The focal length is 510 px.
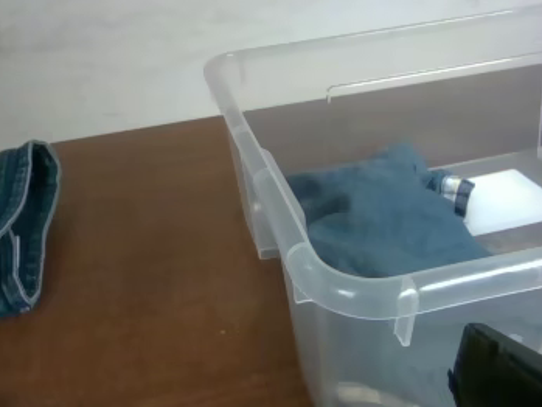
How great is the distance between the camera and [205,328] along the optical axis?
0.334m

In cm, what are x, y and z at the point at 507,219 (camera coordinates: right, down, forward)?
(18.0, 1.2, 41.0)

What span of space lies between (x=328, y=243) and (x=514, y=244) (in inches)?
6.11

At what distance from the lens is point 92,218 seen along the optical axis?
0.452 metres

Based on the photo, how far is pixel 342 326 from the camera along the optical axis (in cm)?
16.4

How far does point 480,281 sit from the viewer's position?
14.1cm

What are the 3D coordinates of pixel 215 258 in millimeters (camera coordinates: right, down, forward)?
(-44, 43, 394)

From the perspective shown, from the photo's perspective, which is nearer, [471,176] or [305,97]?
[305,97]

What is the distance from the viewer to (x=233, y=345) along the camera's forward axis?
0.322 m

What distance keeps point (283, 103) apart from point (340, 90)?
4.8 centimetres

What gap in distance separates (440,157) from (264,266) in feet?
0.651

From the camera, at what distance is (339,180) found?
369mm

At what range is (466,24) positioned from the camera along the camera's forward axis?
0.406 meters

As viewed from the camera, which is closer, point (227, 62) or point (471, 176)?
point (227, 62)

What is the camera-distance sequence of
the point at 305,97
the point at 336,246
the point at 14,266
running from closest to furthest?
the point at 336,246, the point at 14,266, the point at 305,97

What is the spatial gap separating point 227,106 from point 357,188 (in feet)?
0.437

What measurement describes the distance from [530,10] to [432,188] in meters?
0.174

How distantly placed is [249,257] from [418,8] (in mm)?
410

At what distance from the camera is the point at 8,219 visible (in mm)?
361

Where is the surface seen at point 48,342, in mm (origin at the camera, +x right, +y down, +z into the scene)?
(-148, 93, 327)

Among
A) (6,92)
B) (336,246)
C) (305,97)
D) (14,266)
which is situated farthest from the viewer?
(6,92)

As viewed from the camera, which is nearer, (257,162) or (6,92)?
(257,162)

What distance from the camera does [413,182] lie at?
0.361m
